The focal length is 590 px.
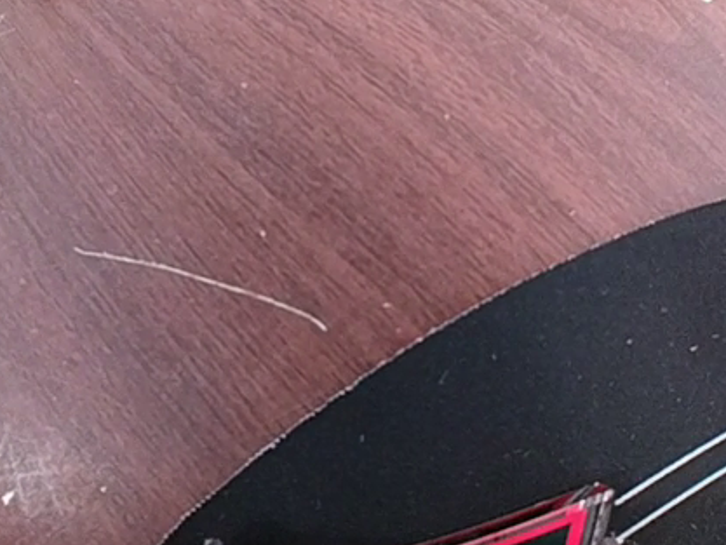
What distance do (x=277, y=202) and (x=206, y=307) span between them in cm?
2.4

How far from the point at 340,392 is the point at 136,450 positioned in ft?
0.14

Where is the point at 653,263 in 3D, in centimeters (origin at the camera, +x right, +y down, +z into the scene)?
(5.7, -0.2, 10.7)

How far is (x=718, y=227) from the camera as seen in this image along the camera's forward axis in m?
0.11

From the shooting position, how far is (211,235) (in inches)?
4.42

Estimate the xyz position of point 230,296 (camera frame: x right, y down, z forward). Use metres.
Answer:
(-0.025, 0.005, 0.110)

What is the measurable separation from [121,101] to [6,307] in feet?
0.17

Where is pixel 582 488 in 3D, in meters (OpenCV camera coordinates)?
(0.039, 0.039, 0.097)

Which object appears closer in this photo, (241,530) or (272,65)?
(241,530)

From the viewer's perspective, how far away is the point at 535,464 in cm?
10.0

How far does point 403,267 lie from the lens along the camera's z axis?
0.362 feet

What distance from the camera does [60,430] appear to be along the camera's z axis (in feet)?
0.34

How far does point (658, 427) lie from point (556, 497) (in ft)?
0.08

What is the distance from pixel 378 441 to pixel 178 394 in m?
0.04

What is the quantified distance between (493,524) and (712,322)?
0.195 feet

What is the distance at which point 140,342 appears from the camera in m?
0.11

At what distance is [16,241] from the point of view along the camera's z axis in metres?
0.11

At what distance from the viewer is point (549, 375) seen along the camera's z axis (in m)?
0.10

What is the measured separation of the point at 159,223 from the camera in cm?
11.3

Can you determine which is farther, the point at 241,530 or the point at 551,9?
the point at 551,9
